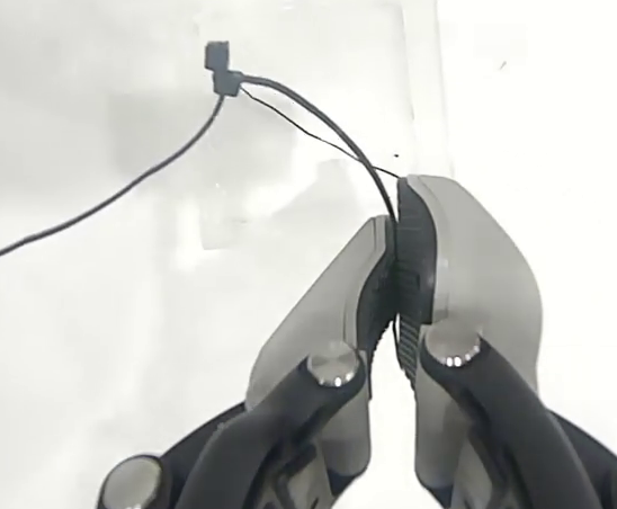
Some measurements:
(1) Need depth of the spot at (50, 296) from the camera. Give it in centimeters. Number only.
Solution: 23.2
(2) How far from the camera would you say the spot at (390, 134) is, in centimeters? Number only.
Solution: 22.8
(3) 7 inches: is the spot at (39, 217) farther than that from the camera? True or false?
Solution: True
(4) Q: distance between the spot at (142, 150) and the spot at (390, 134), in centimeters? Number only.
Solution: 10.4
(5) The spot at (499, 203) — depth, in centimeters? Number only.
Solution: 23.8
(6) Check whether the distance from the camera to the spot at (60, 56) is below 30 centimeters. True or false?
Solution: True
